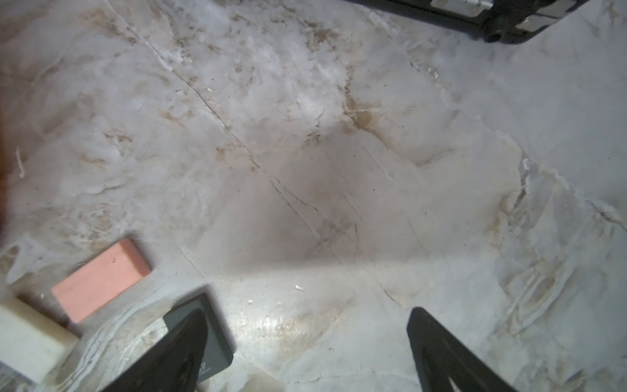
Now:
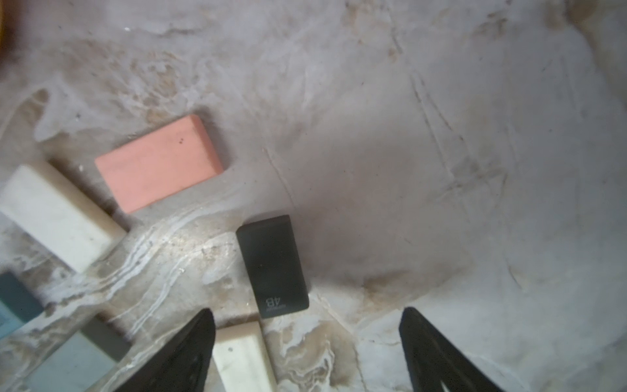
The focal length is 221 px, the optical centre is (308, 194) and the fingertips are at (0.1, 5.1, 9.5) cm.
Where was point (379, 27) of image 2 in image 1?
[241, 156]
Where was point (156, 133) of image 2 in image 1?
[97, 257]
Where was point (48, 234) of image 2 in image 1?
[13, 356]
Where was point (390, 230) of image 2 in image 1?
[285, 284]
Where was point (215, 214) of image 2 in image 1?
[148, 306]
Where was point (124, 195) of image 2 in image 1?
[74, 309]
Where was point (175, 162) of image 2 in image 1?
[111, 276]
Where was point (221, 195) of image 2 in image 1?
[152, 290]
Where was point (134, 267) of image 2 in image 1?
[86, 367]
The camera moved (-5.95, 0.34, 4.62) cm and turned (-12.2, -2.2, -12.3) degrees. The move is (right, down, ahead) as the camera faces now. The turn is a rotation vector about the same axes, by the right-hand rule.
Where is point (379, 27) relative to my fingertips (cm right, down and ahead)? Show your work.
In image 1: (241, 156)
Lens distortion: small
With the camera's turn undone = (241, 156) rotated by (12.2, 2.2, 12.3) degrees = (261, 92)
Parallax in x = 261 - 379 = -118 px
Pixels from centre = 261 - 308 = -47 px
Depth = (focal length × move right - pixels from centre × move ahead) / parallax = (221 × (-5.95) - (-47) × 4.62) / (-118) = (-1314.95 - (-217.14)) / (-118) = -1097.81 / (-118) = 9.3 cm
Right of the camera ≈ 3.0 cm
Down from the camera ≈ -6.5 cm
From the fingertips = (right, down, depth) - fingertips = (3.0, -6.5, 9.3) - (0.1, 5.1, 9.5) = (2.9, -11.6, -0.2) cm
Would closing now pinch that exact spot? no
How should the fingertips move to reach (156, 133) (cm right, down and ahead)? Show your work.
In image 1: (97, 257)
Lens distortion: small
With the camera's turn undone = (97, 257) rotated by (12.2, 2.2, 12.3) degrees = (112, 165)
Parallax in x = 112 - 156 = -44 px
Pixels from centre = 112 - 308 = -196 px
Depth = (focal length × move right - pixels from centre × move ahead) / parallax = (221 × (-5.95) - (-196) × 4.62) / (-44) = (-1314.95 - (-905.52)) / (-44) = -409.43 / (-44) = 9.3 cm
Right of the camera = (x - centre x) × depth / focal length = (156 - 308) × 9.3 / 221 = -6.4 cm
Down from the camera = (y - centre y) × depth / focal length = (133 - 194) × 9.3 / 221 = -2.6 cm
From the fingertips = (right, down, depth) - fingertips = (-6.4, -2.6, 9.3) - (0.1, 5.1, 9.5) = (-6.5, -7.7, -0.2) cm
Would closing now pinch that exact spot? no
